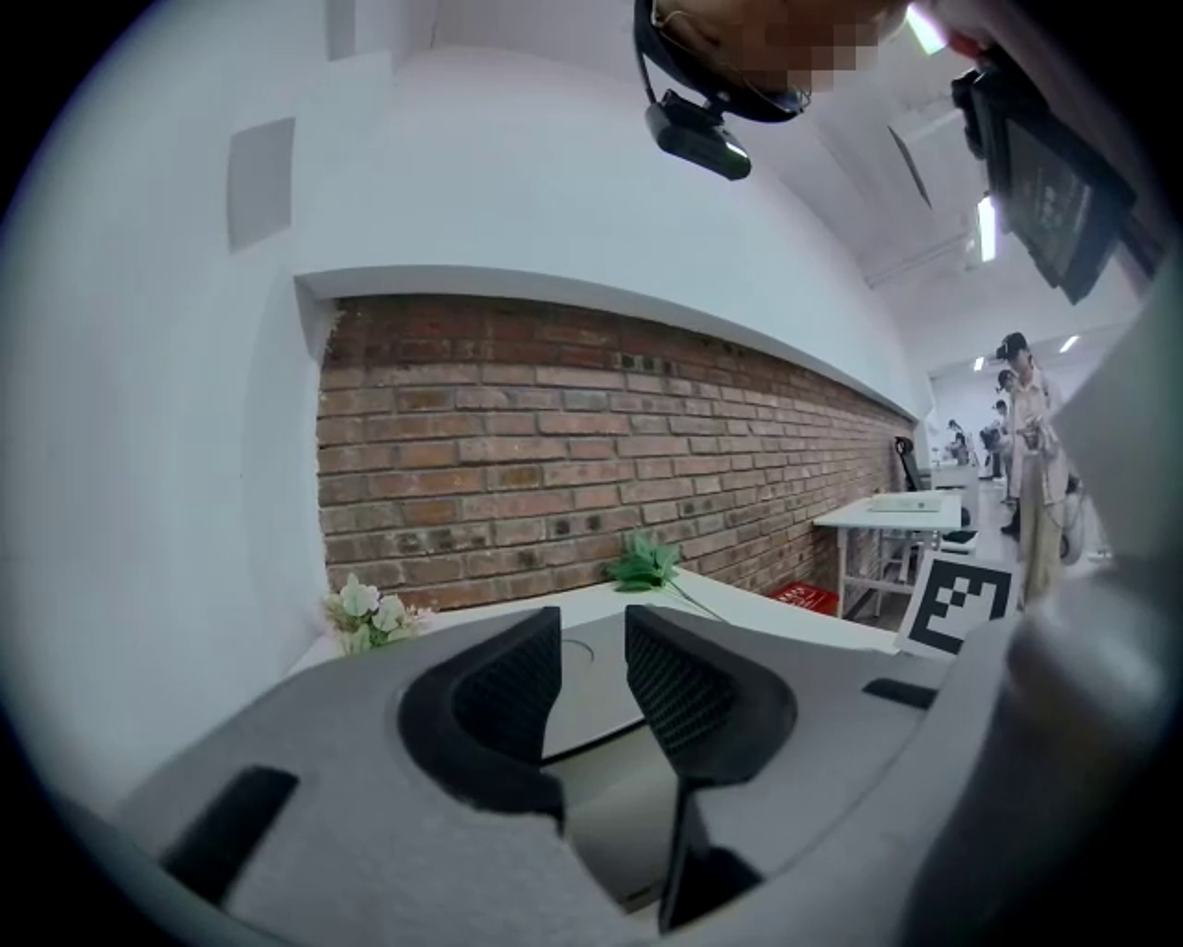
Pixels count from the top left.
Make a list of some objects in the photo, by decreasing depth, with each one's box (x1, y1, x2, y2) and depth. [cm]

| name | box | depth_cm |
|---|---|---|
| red box | [767, 581, 837, 616] | 81.3 |
| green leafy plant | [606, 533, 723, 620] | 57.5 |
| white flower bouquet | [323, 573, 433, 655] | 32.6 |
| white table | [288, 570, 896, 760] | 20.6 |

